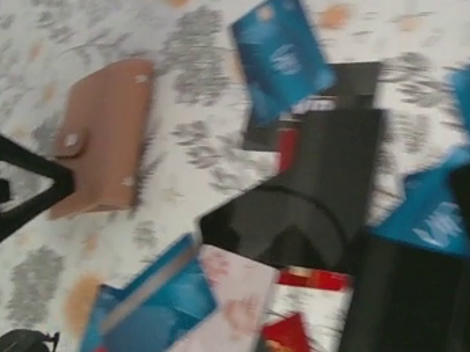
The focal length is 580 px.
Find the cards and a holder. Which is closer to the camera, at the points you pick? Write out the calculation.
Cards: pixel (397, 229), depth ~ 27.6 cm
Holder: pixel (103, 133), depth ~ 39.9 cm
Comparison: 27.6 < 39.9
Closer: cards
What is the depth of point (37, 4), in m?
0.534
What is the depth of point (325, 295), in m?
0.285
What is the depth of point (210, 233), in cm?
33.6
